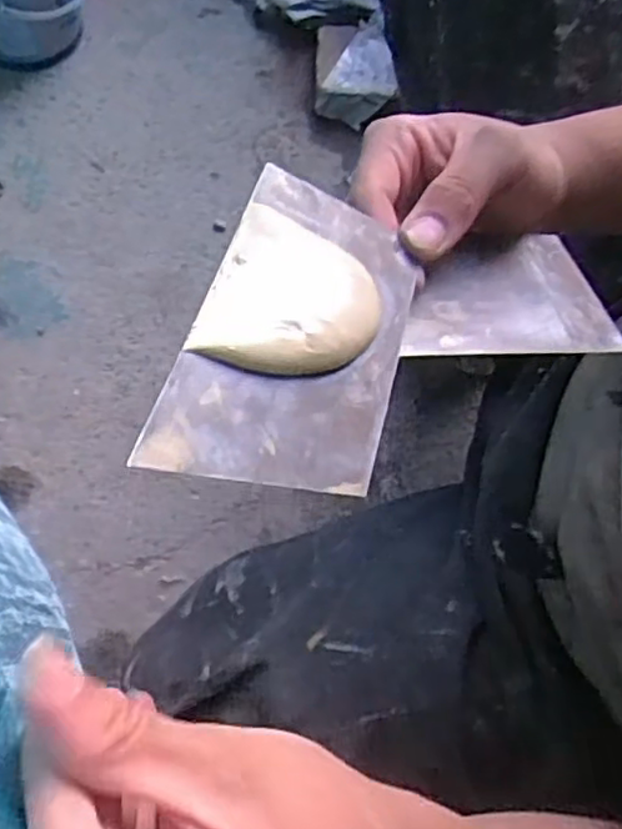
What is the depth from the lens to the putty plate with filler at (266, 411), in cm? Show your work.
Edge pixels: (304, 180), (167, 473)
True span across the view ≈ 11.5 cm
Span in pixels = √((304 - 167)² + (473 - 180)²) = 323 px
Focal length ≈ 780 px
Distance from the camera = focal length · true span / span in pixels = 780 · 11.5 / 323 = 27.8 cm
